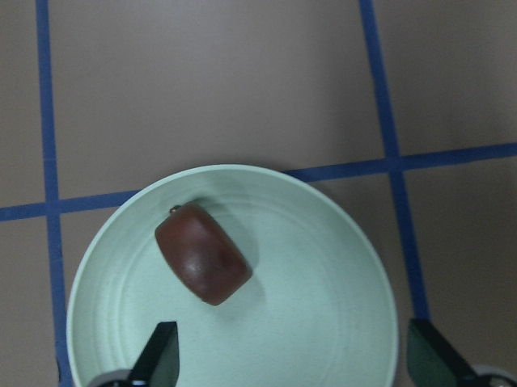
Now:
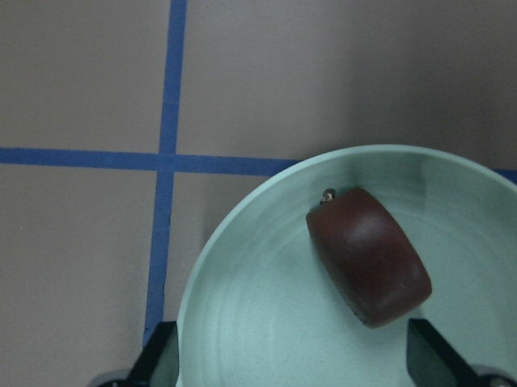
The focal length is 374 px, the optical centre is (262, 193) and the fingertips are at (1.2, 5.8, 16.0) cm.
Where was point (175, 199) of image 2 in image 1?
[63, 235]
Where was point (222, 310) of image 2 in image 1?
[109, 315]
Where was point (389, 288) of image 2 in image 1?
[212, 275]
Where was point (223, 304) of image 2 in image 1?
[110, 311]
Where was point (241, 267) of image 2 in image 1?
[119, 279]
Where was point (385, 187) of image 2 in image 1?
[219, 197]
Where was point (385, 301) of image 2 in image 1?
[209, 286]
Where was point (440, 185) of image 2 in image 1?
[255, 188]
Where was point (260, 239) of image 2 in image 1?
[131, 254]
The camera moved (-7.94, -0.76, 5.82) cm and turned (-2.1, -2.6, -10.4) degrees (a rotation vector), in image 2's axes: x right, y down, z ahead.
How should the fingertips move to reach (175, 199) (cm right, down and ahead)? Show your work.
Match in image 1: (63, 235)
Lens distortion: small
Corrected for the turn = (63, 235) rotated by (2.1, 2.6, 10.4) degrees = (82, 186)
Parallax in x = 82 - 175 = -93 px
Pixels from centre = 82 - 262 = -180 px
Depth = (focal length * move right - pixels from centre * move ahead) / parallax = (374 * (-7.94) - (-180) * 5.82) / (-93) = (-2969.56 - (-1047.6)) / (-93) = -1921.96 / (-93) = 20.7 cm
Right of the camera = (x - centre x) * depth / focal length = (175 - 262) * 20.7 / 374 = -4.8 cm
Down from the camera = (y - centre y) * depth / focal length = (199 - 193) * 20.7 / 374 = 0.3 cm
Offset = (right, down, depth) - fingertips = (-4.8, 0.3, 20.7) - (1.2, 5.8, 16.0) = (-6.0, -5.5, 4.7) cm
Would the fingertips close on that exact spot? no
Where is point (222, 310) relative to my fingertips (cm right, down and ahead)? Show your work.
Match in image 1: (109, 315)
Lens distortion: small
Corrected for the turn = (109, 315) rotated by (2.1, 2.6, 10.4) degrees = (112, 271)
Parallax in x = 112 - 222 = -110 px
Pixels from centre = 112 - 262 = -150 px
Depth = (focal length * move right - pixels from centre * move ahead) / parallax = (374 * (-7.94) - (-150) * 5.82) / (-110) = (-2969.56 - (-873)) / (-110) = -2096.56 / (-110) = 19.1 cm
Right of the camera = (x - centre x) * depth / focal length = (222 - 262) * 19.1 / 374 = -2.0 cm
Down from the camera = (y - centre y) * depth / focal length = (310 - 193) * 19.1 / 374 = 6.0 cm
Offset = (right, down, depth) - fingertips = (-2.0, 6.0, 19.1) - (1.2, 5.8, 16.0) = (-3.2, 0.2, 3.1) cm
Would the fingertips close on that exact spot? no
